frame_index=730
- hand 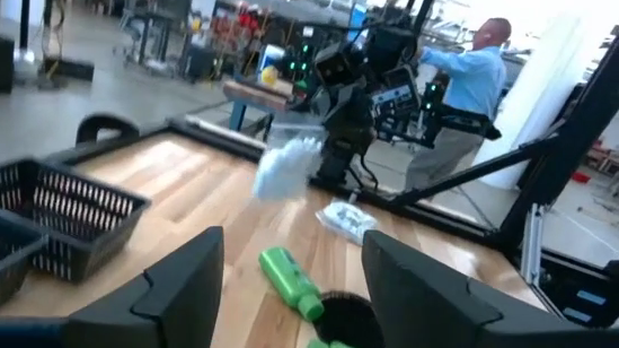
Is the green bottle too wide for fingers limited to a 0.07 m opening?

no

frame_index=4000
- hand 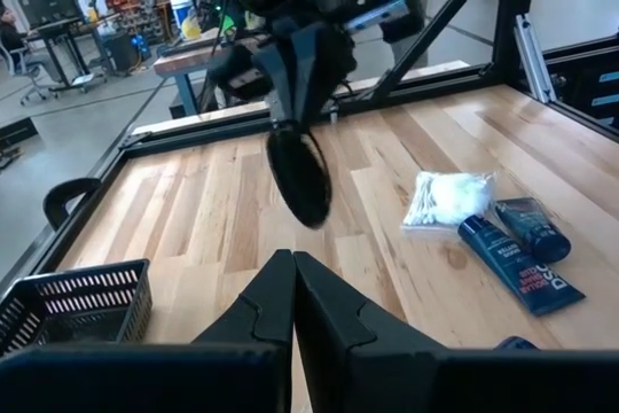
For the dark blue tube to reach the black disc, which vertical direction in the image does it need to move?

up

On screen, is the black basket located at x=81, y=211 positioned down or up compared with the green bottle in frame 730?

up

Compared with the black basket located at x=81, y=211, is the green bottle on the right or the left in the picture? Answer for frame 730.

right

